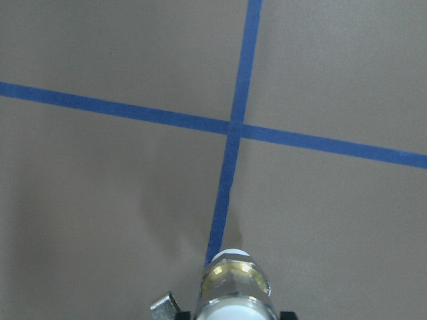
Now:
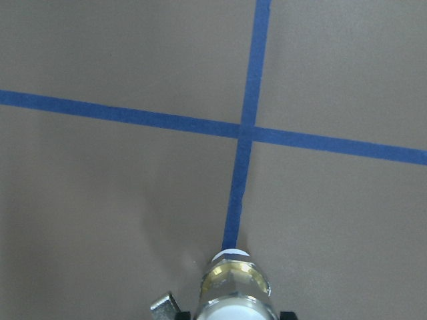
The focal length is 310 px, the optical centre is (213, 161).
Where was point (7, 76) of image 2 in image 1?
[13, 70]
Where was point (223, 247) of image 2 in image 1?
[211, 237]
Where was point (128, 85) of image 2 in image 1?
[126, 82]
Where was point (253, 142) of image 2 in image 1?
[241, 138]
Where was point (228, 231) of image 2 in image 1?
[216, 221]
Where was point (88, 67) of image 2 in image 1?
[89, 64]
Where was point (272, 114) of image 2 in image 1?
[259, 113]
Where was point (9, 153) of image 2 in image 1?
[13, 143]
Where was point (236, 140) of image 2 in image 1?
[225, 136]
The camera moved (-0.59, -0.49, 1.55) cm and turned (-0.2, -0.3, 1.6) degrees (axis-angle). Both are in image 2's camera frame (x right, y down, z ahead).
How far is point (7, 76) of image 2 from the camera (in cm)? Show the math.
In image 1: (13, 70)
Lens distortion: small
Corrected for the turn = (13, 70) rotated by (0.2, 0.3, -1.6) degrees = (13, 75)
Shift in x = 13 - 7 = 6 px, too small to triangulate
Depth ≈ 21.1 cm
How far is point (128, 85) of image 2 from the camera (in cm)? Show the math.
In image 1: (126, 82)
Lens distortion: small
Corrected for the turn = (126, 82) rotated by (0.2, 0.3, -1.6) degrees = (125, 83)
Shift in x = 125 - 128 = -3 px, too small to triangulate
Depth ≈ 21.0 cm
